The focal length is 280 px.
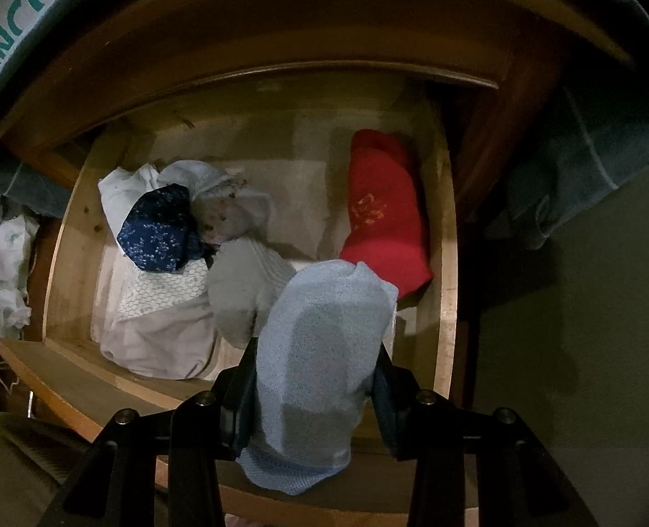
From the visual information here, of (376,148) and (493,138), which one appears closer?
(493,138)

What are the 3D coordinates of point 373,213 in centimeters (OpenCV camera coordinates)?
(3.1, -3.2, 17.7)

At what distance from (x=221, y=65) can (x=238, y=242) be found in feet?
0.42

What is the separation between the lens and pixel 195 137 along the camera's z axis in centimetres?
28.6

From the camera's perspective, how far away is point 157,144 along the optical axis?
0.29 m

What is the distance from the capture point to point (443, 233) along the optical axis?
156mm

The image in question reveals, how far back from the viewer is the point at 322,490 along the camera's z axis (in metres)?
0.09

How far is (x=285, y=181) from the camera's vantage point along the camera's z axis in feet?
0.84

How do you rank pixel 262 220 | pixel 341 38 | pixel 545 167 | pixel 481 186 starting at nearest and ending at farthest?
pixel 341 38, pixel 545 167, pixel 481 186, pixel 262 220

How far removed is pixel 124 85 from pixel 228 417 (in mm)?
166

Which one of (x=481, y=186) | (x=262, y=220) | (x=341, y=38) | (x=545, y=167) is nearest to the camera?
(x=341, y=38)

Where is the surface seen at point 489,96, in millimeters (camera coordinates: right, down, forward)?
(88, -89, 111)

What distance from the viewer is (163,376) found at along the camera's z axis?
18.4 centimetres

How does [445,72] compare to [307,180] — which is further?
[307,180]

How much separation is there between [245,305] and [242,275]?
0.02 metres

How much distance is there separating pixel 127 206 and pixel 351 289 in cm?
26.2

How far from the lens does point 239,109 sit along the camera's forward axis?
0.27m

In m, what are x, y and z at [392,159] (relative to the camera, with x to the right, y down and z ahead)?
(0.050, -0.076, 0.192)

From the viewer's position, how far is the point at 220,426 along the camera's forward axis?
6.7 cm

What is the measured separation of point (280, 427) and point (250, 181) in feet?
0.76

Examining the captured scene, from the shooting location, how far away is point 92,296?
9.81 inches

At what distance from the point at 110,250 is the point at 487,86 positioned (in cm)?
38.1

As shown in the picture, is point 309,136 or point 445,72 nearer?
point 445,72
